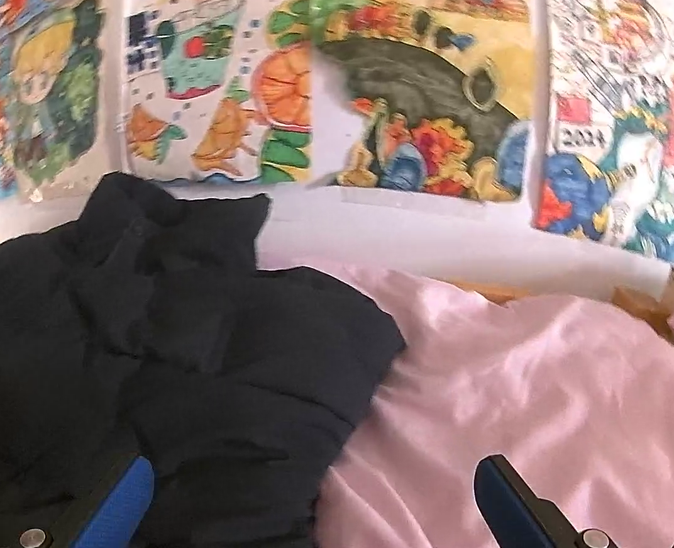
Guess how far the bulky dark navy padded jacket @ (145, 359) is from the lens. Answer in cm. 22.0
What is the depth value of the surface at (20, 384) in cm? 18.4
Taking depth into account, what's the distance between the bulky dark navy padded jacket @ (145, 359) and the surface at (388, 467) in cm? 16.9
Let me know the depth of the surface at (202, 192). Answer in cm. 48.7
